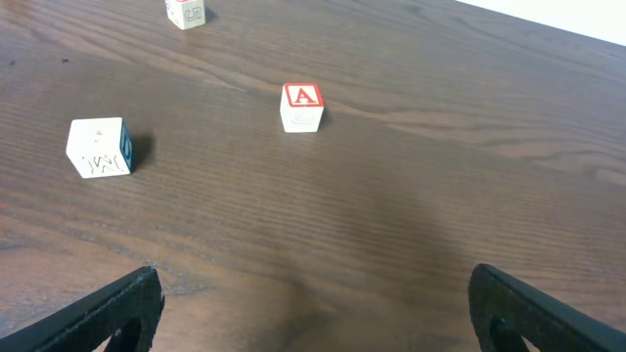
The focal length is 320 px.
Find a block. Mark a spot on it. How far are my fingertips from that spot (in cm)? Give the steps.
Where the fingertips would meet: pixel (309, 291), depth ≈ 9.5 cm
Block: pixel (99, 151), depth ≈ 20.2 cm
Ahead = object depth - fingertip depth = 20.2 - 9.5 = 10.7 cm
Right of the fingertips ≈ -13.5 cm
Down from the fingertips ≈ -5.0 cm
Total distance = √(ahead² + right² + down²) = √(10.7² + (-13.5)² + (-5.0)²) = 17.9 cm
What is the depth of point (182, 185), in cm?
22.9
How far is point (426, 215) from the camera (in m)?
0.253
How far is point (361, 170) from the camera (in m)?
0.268
